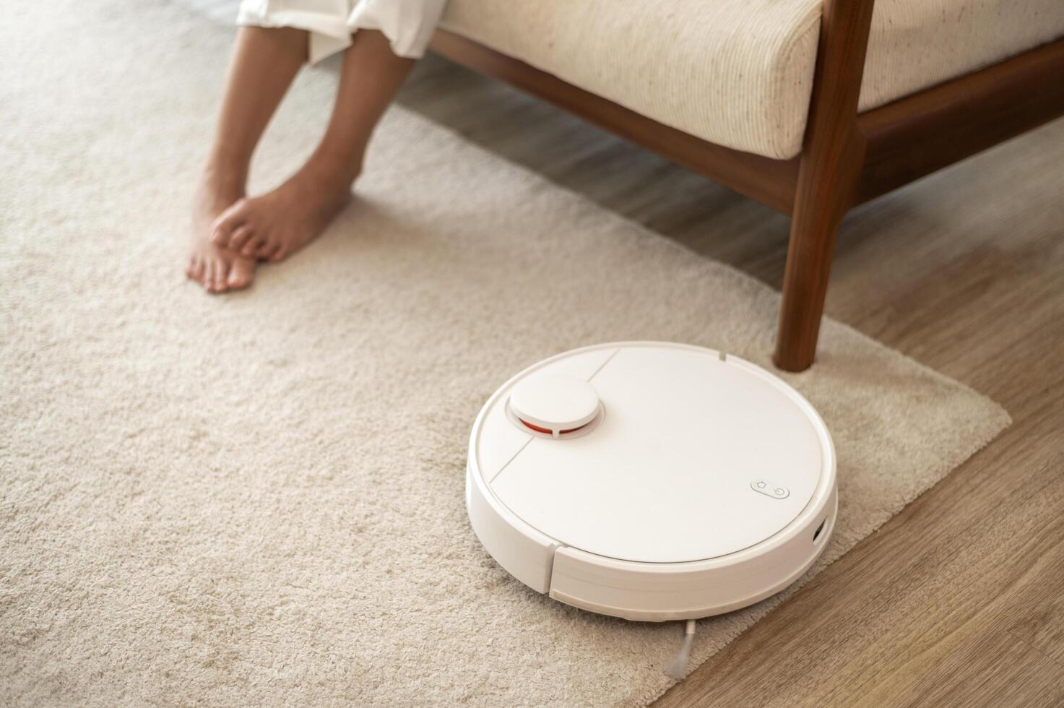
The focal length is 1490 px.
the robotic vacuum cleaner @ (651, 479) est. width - 0.34 meters.
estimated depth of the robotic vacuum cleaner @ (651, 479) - 1.39 meters.
